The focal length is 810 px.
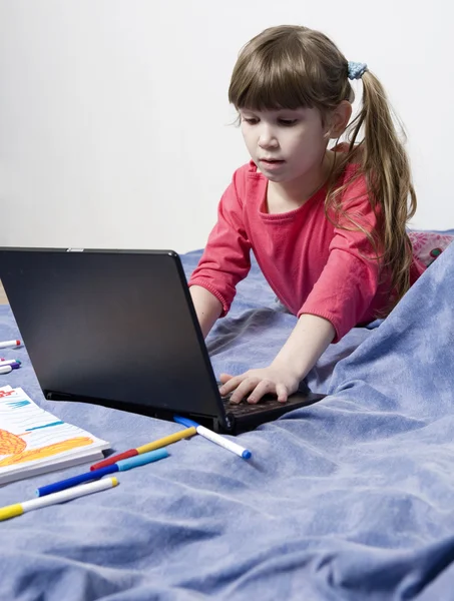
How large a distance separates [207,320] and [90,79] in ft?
6.42

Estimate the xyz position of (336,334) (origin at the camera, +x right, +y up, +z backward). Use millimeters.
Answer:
(162, -50, -1206)

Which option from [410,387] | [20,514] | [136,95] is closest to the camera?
[20,514]

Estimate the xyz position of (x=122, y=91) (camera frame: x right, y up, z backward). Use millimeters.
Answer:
(-391, 784, -3047)

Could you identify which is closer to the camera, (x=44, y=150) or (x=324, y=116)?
(x=324, y=116)

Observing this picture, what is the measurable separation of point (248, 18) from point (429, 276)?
1.80 m

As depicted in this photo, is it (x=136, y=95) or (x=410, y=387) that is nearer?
(x=410, y=387)

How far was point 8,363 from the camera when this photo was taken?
1.29 meters

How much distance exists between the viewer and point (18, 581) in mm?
635

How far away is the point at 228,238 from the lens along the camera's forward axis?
1522mm

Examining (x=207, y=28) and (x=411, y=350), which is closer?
(x=411, y=350)

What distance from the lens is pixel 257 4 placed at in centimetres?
265

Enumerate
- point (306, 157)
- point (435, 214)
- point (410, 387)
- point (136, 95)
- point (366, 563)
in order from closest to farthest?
1. point (366, 563)
2. point (410, 387)
3. point (306, 157)
4. point (435, 214)
5. point (136, 95)

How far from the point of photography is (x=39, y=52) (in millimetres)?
3195

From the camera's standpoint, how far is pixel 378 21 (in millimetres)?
2344

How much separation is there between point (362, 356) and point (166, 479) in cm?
43

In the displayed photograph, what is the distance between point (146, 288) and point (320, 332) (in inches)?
14.9

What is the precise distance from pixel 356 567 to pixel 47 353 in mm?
577

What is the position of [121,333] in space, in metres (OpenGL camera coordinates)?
(-0.12, -0.04, -0.94)

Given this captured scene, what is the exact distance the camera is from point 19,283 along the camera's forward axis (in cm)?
104

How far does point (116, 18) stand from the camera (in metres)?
3.00

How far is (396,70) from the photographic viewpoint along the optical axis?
92.0 inches

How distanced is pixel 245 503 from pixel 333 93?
74cm
